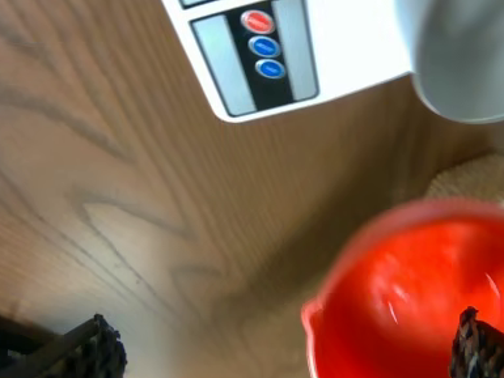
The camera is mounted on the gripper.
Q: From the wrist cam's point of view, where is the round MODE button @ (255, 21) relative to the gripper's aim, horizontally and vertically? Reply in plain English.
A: Move 15 millimeters to the left and 57 millimeters up to align with the round MODE button @ (255, 21).
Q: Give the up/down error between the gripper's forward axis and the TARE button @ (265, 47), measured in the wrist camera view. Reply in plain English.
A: You need 44 millimeters up.
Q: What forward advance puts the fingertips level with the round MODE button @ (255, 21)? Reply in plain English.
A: 147 millimeters ahead.
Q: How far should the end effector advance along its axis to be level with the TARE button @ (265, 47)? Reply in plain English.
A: Around 155 millimeters forward.
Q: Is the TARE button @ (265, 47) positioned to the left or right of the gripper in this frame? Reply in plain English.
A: For the TARE button @ (265, 47), it's left.
